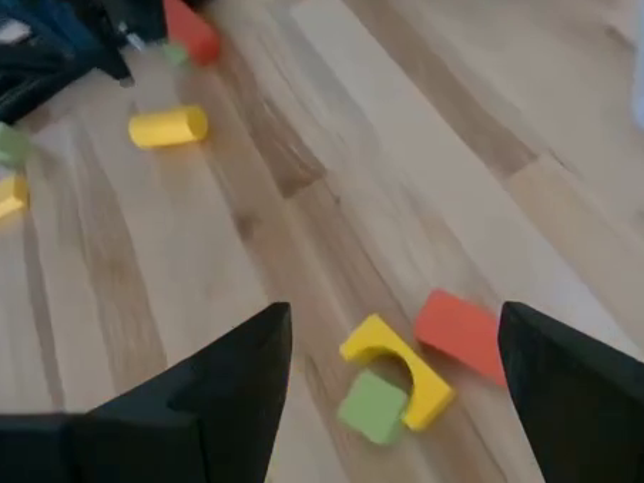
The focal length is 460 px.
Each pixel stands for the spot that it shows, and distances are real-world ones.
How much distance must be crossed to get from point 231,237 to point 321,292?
92 millimetres

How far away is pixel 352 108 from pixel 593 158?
178mm

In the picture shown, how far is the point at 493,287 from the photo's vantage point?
0.906ft

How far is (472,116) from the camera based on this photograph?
32.6cm

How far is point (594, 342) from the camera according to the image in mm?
80

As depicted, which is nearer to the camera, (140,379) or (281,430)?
(281,430)

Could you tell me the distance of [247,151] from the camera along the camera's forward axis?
0.391 m

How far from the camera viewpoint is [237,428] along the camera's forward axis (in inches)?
2.91

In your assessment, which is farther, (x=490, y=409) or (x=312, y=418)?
(x=312, y=418)

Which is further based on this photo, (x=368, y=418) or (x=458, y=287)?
(x=458, y=287)

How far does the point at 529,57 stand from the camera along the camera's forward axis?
32.7cm

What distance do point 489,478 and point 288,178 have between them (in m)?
0.244

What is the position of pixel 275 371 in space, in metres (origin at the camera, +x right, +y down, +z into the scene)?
(-0.009, 0.026, 0.093)

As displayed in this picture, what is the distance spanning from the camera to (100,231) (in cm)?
41.7

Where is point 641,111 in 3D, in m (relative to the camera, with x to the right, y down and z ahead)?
(0.196, -0.080, 0.270)

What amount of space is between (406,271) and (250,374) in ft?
0.760

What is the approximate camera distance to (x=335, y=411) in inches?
11.16
